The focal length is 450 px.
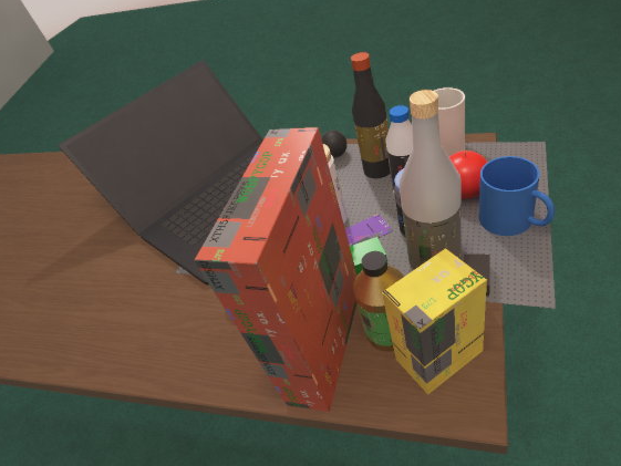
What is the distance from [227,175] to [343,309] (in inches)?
19.09

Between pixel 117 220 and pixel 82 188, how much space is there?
0.651ft

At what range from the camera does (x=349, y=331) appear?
2.123ft

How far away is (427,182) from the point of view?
1.719ft

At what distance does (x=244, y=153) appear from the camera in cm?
102.8

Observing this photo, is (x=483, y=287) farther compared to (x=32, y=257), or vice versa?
(x=32, y=257)

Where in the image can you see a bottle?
[370, 120]

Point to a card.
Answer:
(368, 229)

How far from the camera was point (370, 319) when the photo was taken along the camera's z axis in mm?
569

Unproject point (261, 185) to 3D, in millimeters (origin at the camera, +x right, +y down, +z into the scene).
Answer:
(-47, -47, 451)

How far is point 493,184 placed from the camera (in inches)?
28.70

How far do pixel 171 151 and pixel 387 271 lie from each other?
0.602 m

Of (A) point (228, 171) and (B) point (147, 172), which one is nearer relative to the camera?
(B) point (147, 172)

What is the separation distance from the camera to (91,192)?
1091mm

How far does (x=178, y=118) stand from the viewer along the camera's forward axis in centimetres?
97.1

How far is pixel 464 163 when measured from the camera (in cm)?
73.5

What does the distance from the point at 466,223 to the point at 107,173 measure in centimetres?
67.2

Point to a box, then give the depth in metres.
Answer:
(287, 267), 0.436 metres

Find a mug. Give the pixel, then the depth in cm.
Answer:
(510, 205), 65.7 cm

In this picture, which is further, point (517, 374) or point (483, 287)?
point (517, 374)

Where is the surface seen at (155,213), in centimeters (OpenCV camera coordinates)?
(-30.7, -4.0, 93.2)
